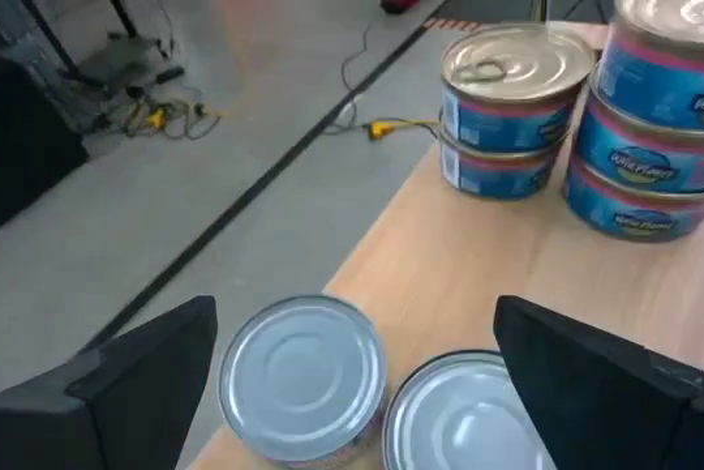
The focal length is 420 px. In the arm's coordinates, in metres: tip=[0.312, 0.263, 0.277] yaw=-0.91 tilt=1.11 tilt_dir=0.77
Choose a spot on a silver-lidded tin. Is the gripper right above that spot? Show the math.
Silver-lidded tin: pixel (459, 424)
Going straight down, the gripper lands at: (392, 433)
Error right in the image ≈ 0.028 m
Error up in the image ≈ 0.001 m
Image right, in the arm's axes = (cos(yaw), sin(yaw)) = (cos(-0.91), sin(-0.91)) = (0.614, -0.790)
Image up, in the arm's axes = (-sin(yaw), cos(yaw)) = (0.790, 0.614)
Move = error right · image right + error up · image up = 0.028 · (0.614, -0.790) + 0.001 · (0.790, 0.614) = (0.018, -0.022) m
Target = tip + move = (0.312, 0.263) + (0.018, -0.022) = (0.330, 0.241) m
Length of the move = √(0.018² + (-0.022)²) = 0.028 m
Lined up (within 0.02 m)? 0.028 ≥ 0.02, so no
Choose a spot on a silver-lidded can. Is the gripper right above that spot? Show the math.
Silver-lidded can: pixel (303, 383)
Going straight down, the gripper lands at: (392, 433)
Error right in the image ≈ -0.037 m
Error up in the image ≈ 0.024 m
Image right, in the arm's axes = (cos(yaw), sin(yaw)) = (cos(-0.91), sin(-0.91)) = (0.614, -0.790)
Image up, in the arm's axes = (-sin(yaw), cos(yaw)) = (0.790, 0.614)
Move = error right · image right + error up · image up = -0.037 · (0.614, -0.790) + 0.024 · (0.790, 0.614) = (-0.004, 0.044) m
Target = tip + move = (0.312, 0.263) + (-0.004, 0.044) = (0.308, 0.307) m
Length of the move = √((-0.004)² + 0.044²) = 0.044 m
Lined up (within 0.02 m)? 0.044 ≥ 0.02, so no
